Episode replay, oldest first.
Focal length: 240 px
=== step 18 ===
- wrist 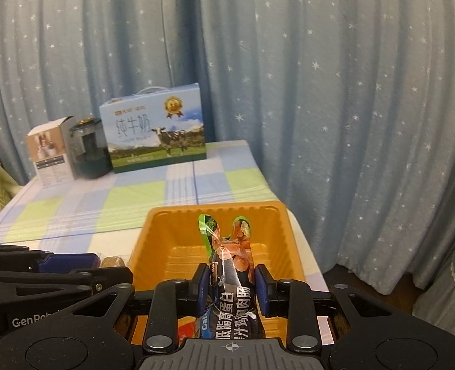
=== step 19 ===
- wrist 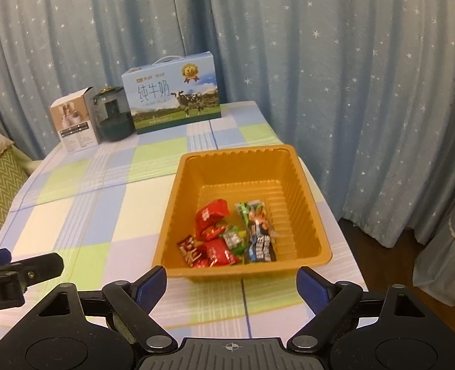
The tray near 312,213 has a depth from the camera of thirty-three centimetres.
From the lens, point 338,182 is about one hundred thirteen centimetres away.
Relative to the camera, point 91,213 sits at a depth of forty-nine centimetres.
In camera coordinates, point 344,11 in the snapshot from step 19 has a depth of sixty-four centimetres.
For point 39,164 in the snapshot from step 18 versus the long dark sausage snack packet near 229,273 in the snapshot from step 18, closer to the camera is the long dark sausage snack packet near 229,273 in the snapshot from step 18.
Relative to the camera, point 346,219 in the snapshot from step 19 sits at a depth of one hundred thirty-four centimetres.
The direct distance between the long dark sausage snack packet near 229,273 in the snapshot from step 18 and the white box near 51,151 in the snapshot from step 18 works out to seventy-three centimetres.
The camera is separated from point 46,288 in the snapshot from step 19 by thirty-three centimetres.
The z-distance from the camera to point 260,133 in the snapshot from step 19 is sixty-six centimetres.
